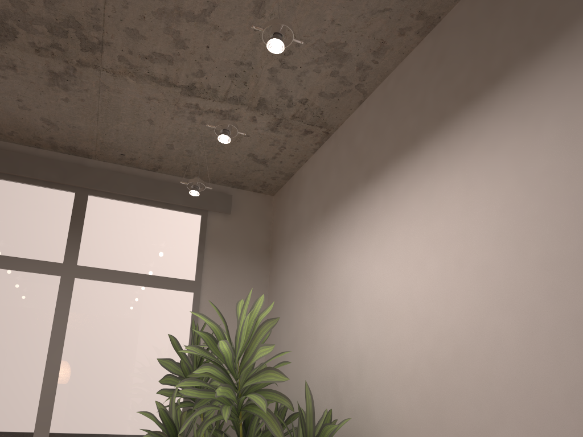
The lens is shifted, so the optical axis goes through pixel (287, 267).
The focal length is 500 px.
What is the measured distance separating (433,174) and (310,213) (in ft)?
4.85

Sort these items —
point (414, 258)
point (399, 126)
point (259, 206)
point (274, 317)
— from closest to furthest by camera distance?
point (414, 258) < point (399, 126) < point (274, 317) < point (259, 206)

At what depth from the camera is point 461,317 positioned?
6.76 feet

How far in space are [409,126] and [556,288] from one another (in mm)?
1298

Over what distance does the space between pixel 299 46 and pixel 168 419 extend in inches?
89.5

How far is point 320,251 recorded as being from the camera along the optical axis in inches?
137

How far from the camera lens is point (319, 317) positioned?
3360mm

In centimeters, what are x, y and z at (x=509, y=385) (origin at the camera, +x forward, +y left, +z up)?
(178, -78, -42)

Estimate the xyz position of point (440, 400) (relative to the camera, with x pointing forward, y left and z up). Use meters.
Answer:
(2.11, -0.64, -0.56)

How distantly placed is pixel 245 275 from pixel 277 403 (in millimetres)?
1325

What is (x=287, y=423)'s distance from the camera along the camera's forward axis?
337 cm

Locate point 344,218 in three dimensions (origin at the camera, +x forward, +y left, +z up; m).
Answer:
(3.22, -0.36, 0.31)

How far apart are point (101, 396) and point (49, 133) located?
2002 mm

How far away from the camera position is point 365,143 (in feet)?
10.1

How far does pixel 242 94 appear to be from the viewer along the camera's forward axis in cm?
318

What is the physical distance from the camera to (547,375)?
1.64 meters

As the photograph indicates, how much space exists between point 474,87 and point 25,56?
2.48 m

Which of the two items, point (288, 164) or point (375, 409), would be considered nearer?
point (375, 409)

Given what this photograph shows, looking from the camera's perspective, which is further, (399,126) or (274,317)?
(274,317)

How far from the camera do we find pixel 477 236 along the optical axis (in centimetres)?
204

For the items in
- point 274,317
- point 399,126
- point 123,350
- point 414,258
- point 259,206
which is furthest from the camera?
point 259,206

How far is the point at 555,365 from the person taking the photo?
162 cm

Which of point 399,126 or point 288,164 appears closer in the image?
point 399,126
